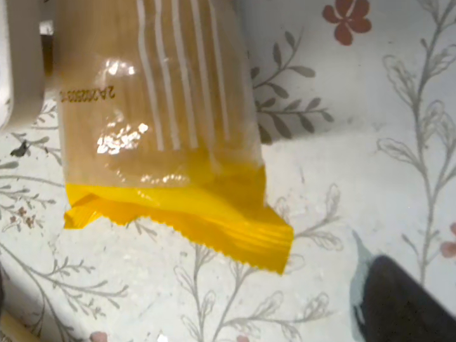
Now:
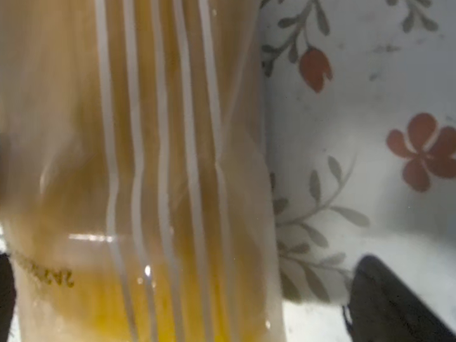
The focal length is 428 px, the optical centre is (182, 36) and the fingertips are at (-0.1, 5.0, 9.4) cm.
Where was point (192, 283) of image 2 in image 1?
[196, 79]
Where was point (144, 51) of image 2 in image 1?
out of view
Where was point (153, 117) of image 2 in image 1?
out of view
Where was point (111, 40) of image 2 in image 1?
out of view
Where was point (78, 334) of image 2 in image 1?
[115, 132]
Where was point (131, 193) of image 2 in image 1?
[154, 25]
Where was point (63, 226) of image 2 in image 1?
[106, 55]
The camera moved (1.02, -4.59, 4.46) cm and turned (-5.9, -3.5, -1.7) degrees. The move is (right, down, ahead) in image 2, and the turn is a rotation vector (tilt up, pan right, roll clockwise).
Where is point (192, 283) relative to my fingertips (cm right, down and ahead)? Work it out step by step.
Match in image 1: (196, 79)
Lens distortion: small
With the camera's turn undone = (196, 79) rotated by (5.9, 3.5, 1.7) degrees = (222, 36)
Shift in y = 36 - 283 = -247 px
Pixels from centre = 36 - 36 = 0 px
Depth = (focal length × move down - pixels from centre × move ahead) / shift = (428 × (-4.59) - 0 × 4.46) / (-247) = (-1964.52 - 0) / (-247) = -1964.52 / (-247) = 8.0 cm
Right of the camera ≈ 0.2 cm
Down from the camera ≈ 4.3 cm
Offset = (right, down, depth) - fingertips = (0.2, 4.3, 8.0) - (-0.1, 5.0, 9.4) = (0.3, -0.7, -1.4) cm
Between the fingers? maybe
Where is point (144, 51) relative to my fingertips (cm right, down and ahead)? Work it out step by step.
Match in image 1: out of view, so can't triangulate
Estimated depth ≈ 8.8 cm
Right of the camera = (x - centre x) × depth / focal length = (144 - 182) × 8.8 / 428 = -0.8 cm
Down from the camera = (y - centre y) × depth / focal length = (51 - 36) × 8.8 / 428 = 0.3 cm
Offset = (right, down, depth) - fingertips = (-0.8, 0.3, 8.8) - (-0.1, 5.0, 9.4) = (-0.7, -4.7, -0.6) cm
Between the fingers? no
